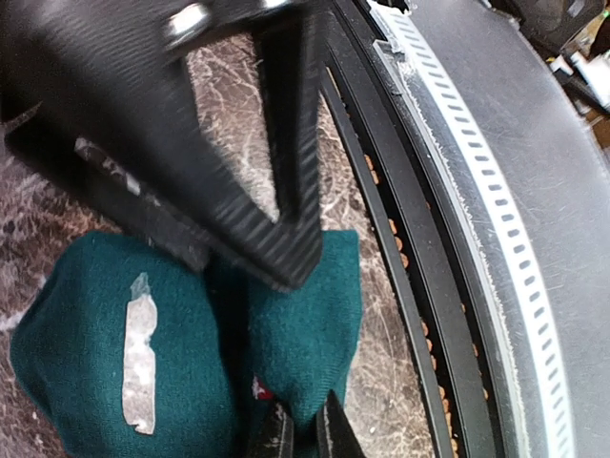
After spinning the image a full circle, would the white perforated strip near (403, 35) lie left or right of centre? Right
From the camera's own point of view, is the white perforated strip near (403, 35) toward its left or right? Right
